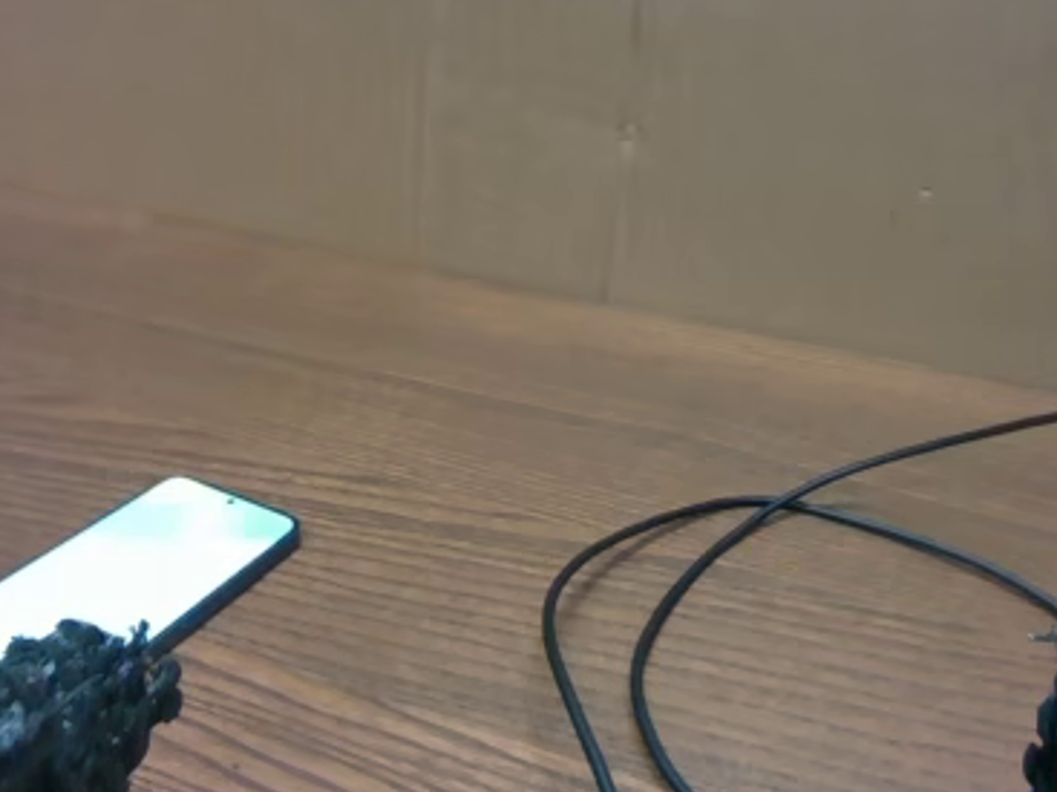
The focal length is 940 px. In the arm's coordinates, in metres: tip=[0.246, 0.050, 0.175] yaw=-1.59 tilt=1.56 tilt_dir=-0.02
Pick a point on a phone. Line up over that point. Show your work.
Phone: at (174, 554)
Spot straight below the gripper: below the image
Gap right in the image ~ -0.157 m
Gap up in the image ~ 0.225 m
Image right, in the arm's axes = (cos(yaw), sin(yaw)) = (cos(-1.59), sin(-1.59)) = (-0.019, -1.000)
Image up, in the arm's axes = (-sin(yaw), cos(yaw)) = (1.000, -0.019)
Move = gap right * image right + gap up * image up = -0.157 * (-0.019, -1.000) + 0.225 * (1.000, -0.019) = (0.228, 0.153) m
Target = tip + move = (0.246, 0.050) + (0.228, 0.153) = (0.474, 0.203) m
Distance to move = sqrt(0.228**2 + 0.153**2) = 0.275 m
Lined up already (within 0.02 m)? 0.275 >= 0.02, so no
